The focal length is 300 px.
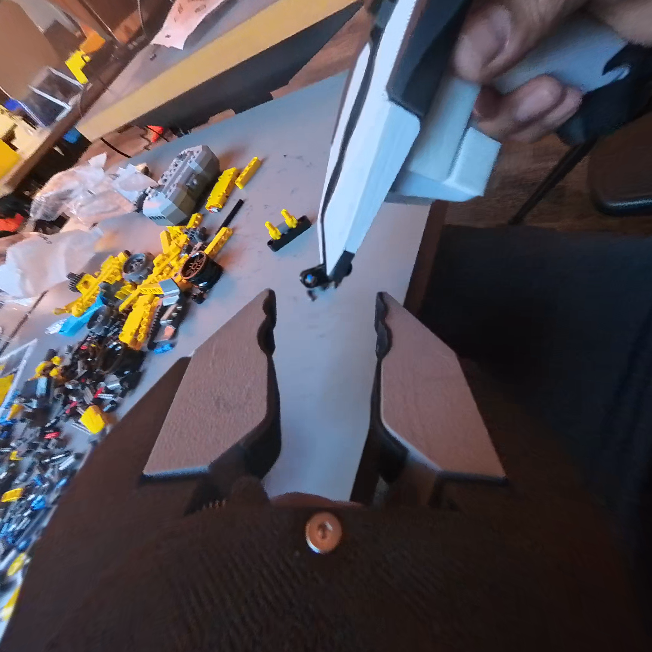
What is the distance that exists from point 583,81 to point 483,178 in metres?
0.07

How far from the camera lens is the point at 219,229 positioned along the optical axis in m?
0.30

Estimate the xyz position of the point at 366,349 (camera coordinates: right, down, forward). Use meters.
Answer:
(0.023, 0.013, 0.171)

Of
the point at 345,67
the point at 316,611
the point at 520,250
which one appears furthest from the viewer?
the point at 345,67

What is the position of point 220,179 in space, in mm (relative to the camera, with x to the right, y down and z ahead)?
(-122, -170, 347)

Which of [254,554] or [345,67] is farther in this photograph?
[345,67]

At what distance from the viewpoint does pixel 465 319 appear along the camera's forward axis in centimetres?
24.2

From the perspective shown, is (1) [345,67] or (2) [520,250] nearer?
(2) [520,250]

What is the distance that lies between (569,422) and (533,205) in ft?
2.86

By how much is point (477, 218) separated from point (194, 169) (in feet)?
2.90

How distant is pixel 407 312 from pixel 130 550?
99mm

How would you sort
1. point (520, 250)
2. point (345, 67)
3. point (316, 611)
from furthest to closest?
point (345, 67) > point (520, 250) > point (316, 611)

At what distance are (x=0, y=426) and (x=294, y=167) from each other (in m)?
0.41

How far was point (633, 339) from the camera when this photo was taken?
184mm

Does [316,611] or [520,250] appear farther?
[520,250]

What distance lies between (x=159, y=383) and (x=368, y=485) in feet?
0.36

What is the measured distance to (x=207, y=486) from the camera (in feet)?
0.21

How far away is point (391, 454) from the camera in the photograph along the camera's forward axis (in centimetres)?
7.1

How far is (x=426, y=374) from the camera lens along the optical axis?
86 millimetres

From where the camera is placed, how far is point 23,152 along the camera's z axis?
1501 millimetres

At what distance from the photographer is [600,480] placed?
16.4 cm

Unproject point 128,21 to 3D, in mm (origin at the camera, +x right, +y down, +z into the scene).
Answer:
(-404, -626, 609)

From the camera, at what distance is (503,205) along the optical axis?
922 millimetres
